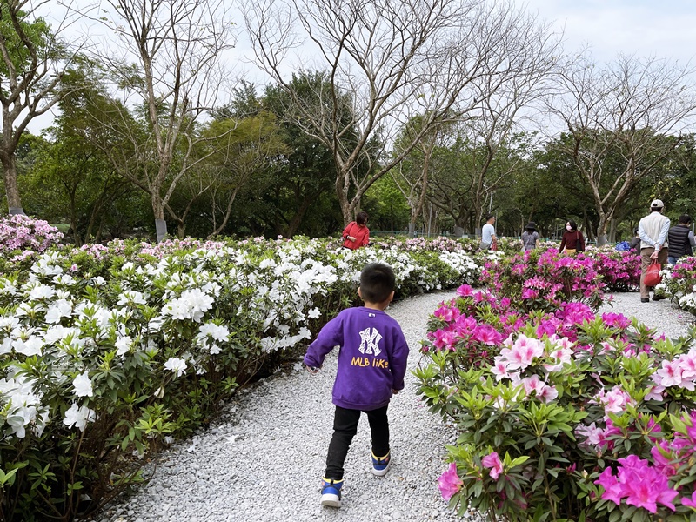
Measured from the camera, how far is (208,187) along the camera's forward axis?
2145cm

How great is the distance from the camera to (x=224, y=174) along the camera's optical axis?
2319 cm

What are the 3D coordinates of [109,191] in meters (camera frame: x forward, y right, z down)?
(23.27, -12.49, -3.62)

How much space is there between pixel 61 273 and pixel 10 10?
10063 mm

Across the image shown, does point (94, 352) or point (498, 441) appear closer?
point (498, 441)

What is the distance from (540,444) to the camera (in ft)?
5.04

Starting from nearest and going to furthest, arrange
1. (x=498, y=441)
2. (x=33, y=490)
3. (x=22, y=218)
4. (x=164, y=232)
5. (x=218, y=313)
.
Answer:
1. (x=498, y=441)
2. (x=33, y=490)
3. (x=218, y=313)
4. (x=22, y=218)
5. (x=164, y=232)

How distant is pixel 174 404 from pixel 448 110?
13354mm

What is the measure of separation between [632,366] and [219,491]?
7.23 ft

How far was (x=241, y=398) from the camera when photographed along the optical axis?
12.4 feet

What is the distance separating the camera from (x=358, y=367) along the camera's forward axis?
240 centimetres

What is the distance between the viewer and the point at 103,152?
19031 millimetres

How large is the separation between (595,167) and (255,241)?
68.8 ft

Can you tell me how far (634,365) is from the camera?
5.51ft

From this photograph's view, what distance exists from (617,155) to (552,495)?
94.8 feet

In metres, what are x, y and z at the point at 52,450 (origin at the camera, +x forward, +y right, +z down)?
(2.13, -1.42, 0.91)

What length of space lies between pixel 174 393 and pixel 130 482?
69cm

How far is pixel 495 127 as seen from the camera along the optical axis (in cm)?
1864

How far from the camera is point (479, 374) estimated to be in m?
1.88

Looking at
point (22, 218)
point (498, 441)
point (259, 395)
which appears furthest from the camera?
point (22, 218)

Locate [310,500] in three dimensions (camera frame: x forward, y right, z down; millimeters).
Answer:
(2445, -208, 1317)

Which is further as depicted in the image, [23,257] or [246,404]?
[23,257]

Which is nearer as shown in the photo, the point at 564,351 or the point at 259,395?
the point at 564,351
